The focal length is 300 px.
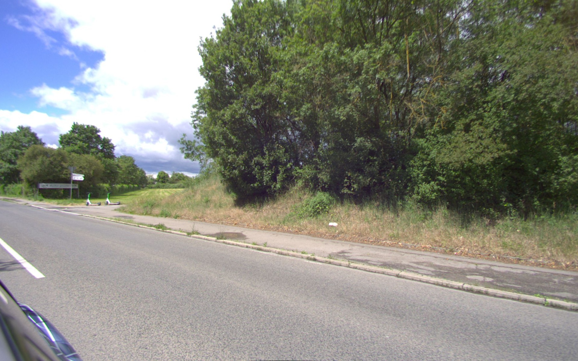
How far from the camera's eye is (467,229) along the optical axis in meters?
7.51

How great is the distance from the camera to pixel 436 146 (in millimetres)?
9013

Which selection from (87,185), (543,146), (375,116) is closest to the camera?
(543,146)

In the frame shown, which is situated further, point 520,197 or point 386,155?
point 386,155

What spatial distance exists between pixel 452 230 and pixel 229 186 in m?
9.61

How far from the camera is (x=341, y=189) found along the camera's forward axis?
10789 mm

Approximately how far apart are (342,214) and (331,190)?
175 cm

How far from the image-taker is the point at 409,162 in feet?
31.2

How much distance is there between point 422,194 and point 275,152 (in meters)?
6.05

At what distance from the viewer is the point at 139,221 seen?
14.3 meters

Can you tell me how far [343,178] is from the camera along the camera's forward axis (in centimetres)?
1075

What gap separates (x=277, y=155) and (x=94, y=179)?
48.2m

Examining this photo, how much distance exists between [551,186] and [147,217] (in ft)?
54.5

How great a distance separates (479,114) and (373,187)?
12.2 feet

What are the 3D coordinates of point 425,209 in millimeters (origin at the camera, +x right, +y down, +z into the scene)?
(4197, 877, 8967)

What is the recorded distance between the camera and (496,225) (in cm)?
744

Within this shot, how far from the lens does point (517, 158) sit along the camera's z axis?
25.2ft

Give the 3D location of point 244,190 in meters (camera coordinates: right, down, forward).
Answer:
(-1.80, 0.49, 13.46)

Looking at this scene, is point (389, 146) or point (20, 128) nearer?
point (389, 146)

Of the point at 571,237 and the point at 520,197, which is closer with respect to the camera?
the point at 571,237

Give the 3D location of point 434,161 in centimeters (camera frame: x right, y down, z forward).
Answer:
(427, -51, 857)

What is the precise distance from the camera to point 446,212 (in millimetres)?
8392

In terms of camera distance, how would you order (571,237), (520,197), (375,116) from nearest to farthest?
(571,237)
(520,197)
(375,116)
